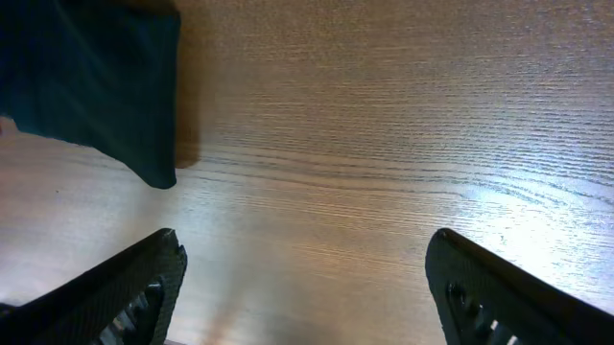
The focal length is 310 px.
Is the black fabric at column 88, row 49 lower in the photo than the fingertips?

No.

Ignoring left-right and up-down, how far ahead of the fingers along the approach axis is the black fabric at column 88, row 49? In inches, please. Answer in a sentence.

Along the tool axis, the black fabric at column 88, row 49 sits beyond the tool tip by 6.9in.

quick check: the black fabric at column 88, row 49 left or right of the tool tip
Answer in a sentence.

Relative to my fingers, the black fabric at column 88, row 49 is on my left.

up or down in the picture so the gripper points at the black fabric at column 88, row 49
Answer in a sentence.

To point straight at the black fabric at column 88, row 49, the robot's hand shifts in its camera picture up.

